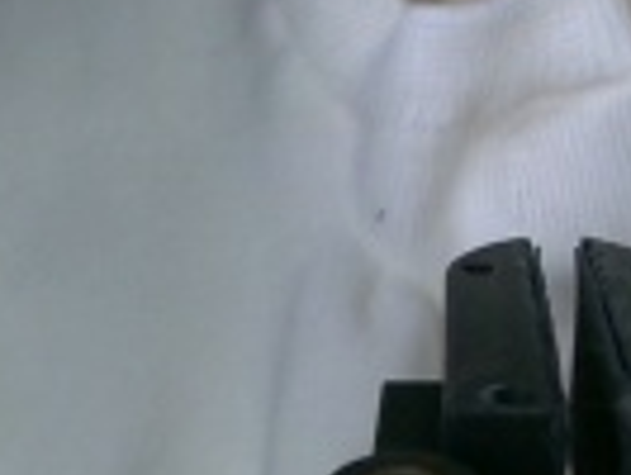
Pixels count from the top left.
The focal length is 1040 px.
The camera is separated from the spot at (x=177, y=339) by 13.8cm.
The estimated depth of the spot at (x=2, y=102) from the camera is 15.0cm.
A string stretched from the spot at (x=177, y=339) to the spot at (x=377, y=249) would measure 3.7cm.
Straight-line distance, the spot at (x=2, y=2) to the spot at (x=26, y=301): 4.3cm.
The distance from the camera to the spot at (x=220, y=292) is 13.7cm.
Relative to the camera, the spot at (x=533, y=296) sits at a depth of 8.8cm.
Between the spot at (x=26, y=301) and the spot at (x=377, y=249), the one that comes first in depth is the spot at (x=377, y=249).
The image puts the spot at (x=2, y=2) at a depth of 15.2cm.
